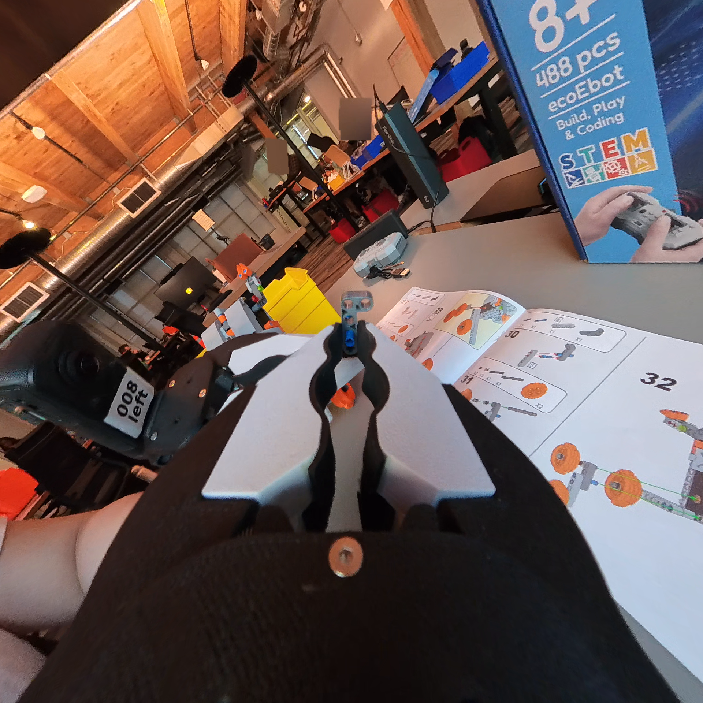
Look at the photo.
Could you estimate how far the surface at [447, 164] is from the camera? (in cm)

It's about 266.4cm away.

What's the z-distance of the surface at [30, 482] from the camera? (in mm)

It's about 2165mm away.

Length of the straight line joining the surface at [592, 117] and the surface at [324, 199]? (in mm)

Approximately 4271mm.

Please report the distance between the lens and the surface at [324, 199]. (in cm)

I'd say 394.6cm.

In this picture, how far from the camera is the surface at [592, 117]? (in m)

I'd estimate 0.159m.

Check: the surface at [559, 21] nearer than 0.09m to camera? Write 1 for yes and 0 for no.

0

